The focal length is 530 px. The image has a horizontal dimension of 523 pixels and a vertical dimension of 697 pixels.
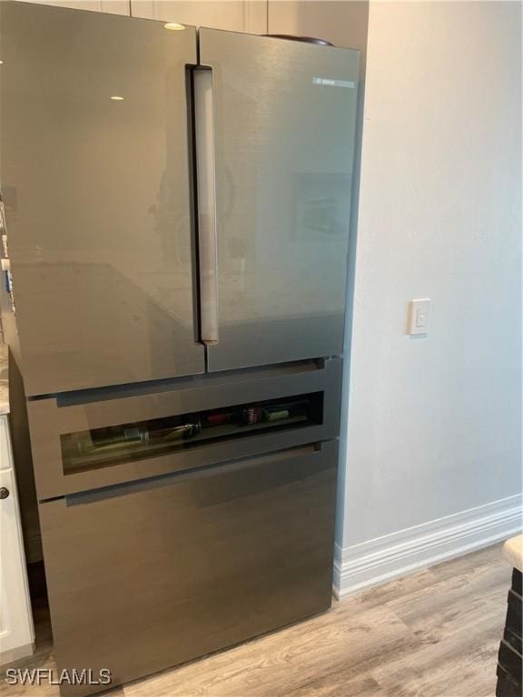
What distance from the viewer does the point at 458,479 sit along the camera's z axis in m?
2.23

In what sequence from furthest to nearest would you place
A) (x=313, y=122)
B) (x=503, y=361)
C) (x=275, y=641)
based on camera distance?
(x=503, y=361)
(x=275, y=641)
(x=313, y=122)

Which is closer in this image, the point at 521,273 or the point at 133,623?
the point at 133,623

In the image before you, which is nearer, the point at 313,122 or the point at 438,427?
the point at 313,122

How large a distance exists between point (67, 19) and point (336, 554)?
1898 millimetres

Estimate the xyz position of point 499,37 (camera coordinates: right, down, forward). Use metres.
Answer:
(0.82, -1.07, 1.81)

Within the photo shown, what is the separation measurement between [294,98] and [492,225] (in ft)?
3.19

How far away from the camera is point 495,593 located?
6.76ft

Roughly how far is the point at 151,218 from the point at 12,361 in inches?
34.8

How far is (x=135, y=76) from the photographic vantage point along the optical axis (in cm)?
125

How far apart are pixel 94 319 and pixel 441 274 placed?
1.24 metres

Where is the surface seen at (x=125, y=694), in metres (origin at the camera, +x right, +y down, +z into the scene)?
(-0.42, 1.06, 1.62)

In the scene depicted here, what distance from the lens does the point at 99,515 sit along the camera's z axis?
1.46 m

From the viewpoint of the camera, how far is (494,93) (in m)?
1.85

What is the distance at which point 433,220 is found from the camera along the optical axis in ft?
6.05

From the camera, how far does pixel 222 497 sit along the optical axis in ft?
5.31

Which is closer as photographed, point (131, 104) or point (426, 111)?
point (131, 104)

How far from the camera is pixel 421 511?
7.09 ft

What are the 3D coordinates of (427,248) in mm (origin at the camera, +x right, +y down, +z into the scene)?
(584, -354, 1857)

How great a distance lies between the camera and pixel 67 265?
1280 millimetres

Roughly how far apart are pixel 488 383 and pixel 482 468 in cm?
40

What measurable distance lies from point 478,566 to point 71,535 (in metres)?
1.69

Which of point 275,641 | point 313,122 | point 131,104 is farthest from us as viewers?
point 275,641
